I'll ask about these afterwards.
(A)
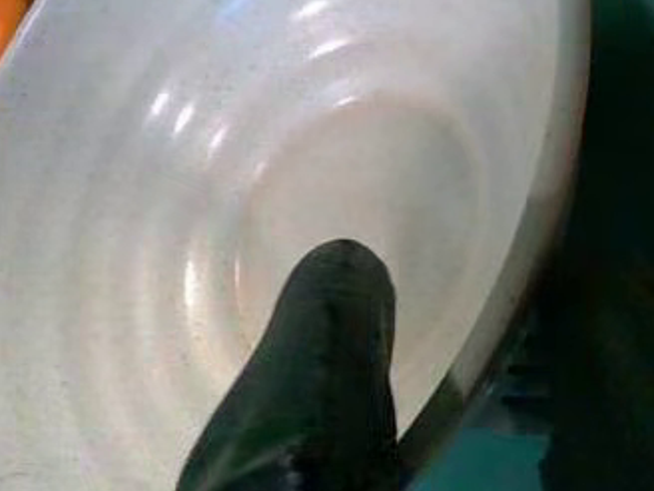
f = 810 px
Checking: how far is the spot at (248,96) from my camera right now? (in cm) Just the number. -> 18.9
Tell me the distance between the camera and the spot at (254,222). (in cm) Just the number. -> 18.7
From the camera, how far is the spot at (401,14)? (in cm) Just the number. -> 16.1
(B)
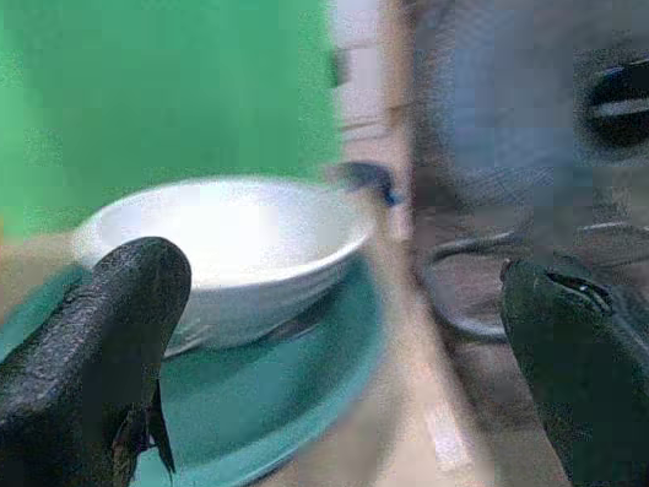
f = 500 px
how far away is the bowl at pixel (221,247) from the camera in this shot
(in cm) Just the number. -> 30.3
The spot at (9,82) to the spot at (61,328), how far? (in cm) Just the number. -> 40.6
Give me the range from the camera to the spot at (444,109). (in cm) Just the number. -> 62.8
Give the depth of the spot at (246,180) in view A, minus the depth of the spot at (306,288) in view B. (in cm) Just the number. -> -3.9
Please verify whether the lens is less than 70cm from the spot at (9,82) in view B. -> Yes
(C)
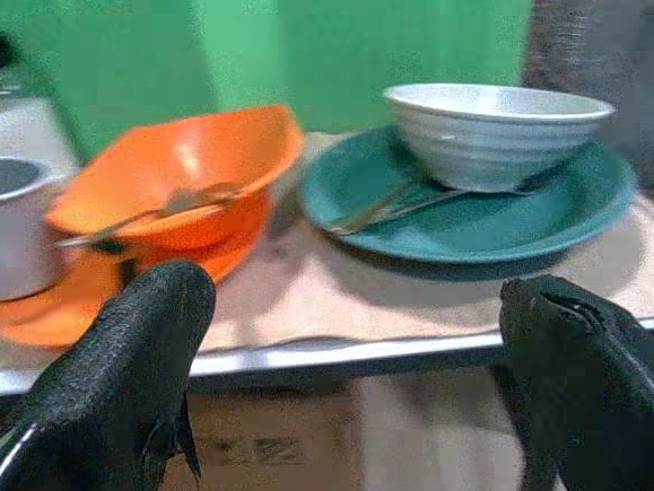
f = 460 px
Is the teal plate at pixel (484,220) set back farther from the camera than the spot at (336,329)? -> Yes
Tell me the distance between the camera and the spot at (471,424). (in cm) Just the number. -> 89.9
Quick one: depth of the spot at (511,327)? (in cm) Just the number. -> 9.5
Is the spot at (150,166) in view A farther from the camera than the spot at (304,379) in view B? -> No
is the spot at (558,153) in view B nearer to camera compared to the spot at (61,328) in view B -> No
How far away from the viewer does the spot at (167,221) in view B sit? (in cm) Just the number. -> 30.1
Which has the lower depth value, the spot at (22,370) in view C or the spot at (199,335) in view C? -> spot at (199,335) in view C
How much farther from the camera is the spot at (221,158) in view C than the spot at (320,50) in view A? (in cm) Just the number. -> 21.8
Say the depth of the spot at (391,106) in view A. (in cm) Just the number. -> 16.7
